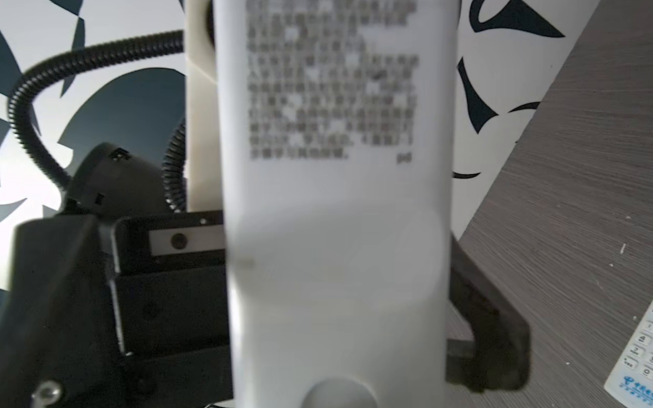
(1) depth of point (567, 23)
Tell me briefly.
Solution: From the lens, point (567, 23) is about 0.591 m away.
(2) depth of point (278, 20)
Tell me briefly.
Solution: From the lens, point (278, 20) is about 0.060 m away.
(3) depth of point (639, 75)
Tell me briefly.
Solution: From the lens, point (639, 75) is about 0.412 m away.
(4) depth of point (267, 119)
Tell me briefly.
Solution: From the lens, point (267, 119) is about 0.060 m away.
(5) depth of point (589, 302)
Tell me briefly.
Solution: From the lens, point (589, 302) is about 0.343 m away.
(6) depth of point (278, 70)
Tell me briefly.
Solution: From the lens, point (278, 70) is about 0.060 m away.
